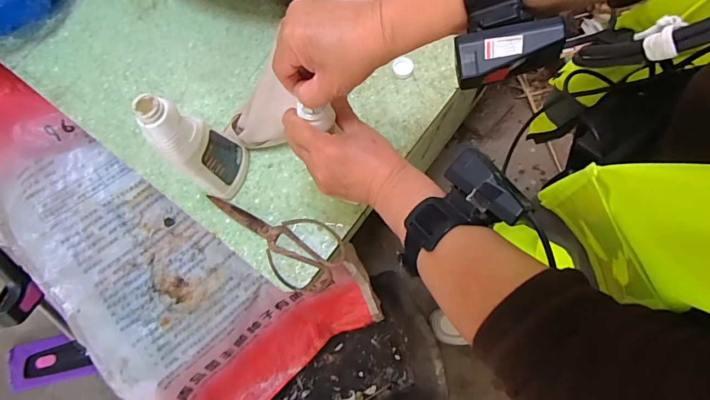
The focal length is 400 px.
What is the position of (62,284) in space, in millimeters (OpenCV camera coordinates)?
(-613, 177, 844)

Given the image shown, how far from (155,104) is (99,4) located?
467 millimetres

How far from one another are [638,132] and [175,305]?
85.2cm

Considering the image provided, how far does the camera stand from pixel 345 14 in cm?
29.8

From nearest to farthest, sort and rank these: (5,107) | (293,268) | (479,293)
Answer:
(479,293), (293,268), (5,107)

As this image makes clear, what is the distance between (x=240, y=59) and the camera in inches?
25.37

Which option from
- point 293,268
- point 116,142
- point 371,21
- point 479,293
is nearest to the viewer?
point 479,293

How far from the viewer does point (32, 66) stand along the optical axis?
0.665 m

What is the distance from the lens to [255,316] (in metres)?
0.886

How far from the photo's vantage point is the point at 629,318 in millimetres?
215

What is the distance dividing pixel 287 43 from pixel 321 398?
1037mm

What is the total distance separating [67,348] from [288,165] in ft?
3.491

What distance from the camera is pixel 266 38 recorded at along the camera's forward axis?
65.6 cm

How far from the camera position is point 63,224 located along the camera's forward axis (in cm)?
86.8

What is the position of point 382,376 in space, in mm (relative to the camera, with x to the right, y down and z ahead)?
(75, 488, 1116)

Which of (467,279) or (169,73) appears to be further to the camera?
(169,73)

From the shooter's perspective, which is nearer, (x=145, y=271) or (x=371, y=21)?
(x=371, y=21)

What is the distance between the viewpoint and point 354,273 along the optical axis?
91.2 centimetres

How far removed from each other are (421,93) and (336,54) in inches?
13.06

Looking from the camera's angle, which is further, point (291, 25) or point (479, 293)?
point (291, 25)

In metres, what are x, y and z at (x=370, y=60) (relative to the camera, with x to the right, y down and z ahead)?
(0.012, -0.106, 0.307)

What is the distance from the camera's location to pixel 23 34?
2.230 ft

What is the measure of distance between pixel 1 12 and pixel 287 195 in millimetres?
519
